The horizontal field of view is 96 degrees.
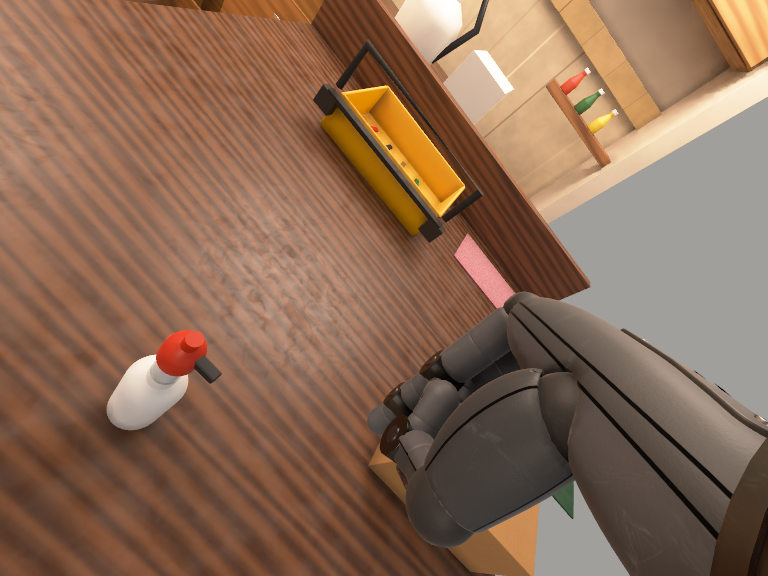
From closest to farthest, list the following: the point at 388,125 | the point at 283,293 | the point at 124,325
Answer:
the point at 124,325 → the point at 283,293 → the point at 388,125

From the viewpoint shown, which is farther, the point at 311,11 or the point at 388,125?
the point at 311,11

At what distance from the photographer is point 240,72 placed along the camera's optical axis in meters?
0.977

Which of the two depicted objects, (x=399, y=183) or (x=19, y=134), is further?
(x=399, y=183)

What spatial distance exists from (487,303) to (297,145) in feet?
2.843

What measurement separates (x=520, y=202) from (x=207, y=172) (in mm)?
1142

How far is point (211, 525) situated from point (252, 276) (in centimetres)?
42.6

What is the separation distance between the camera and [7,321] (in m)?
0.452

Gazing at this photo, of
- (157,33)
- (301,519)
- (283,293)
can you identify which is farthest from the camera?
(157,33)

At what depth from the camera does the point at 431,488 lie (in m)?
0.082

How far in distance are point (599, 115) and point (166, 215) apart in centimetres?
248.4

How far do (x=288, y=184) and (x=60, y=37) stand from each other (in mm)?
492

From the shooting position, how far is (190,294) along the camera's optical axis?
62.0 cm

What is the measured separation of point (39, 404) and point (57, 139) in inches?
17.36

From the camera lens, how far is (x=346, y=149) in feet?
3.689

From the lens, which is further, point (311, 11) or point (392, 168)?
point (311, 11)

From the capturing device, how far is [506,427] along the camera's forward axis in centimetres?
7.2

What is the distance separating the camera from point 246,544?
51.5cm

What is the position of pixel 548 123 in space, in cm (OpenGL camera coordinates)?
(108.2, 108.2, -228.7)

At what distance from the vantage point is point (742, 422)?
5.3 centimetres

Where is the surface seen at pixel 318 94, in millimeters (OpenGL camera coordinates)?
(-194, 572, -1028)

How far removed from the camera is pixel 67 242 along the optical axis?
1.750 feet

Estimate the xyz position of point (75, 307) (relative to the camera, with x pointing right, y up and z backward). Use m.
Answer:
(-0.448, -0.028, -0.505)
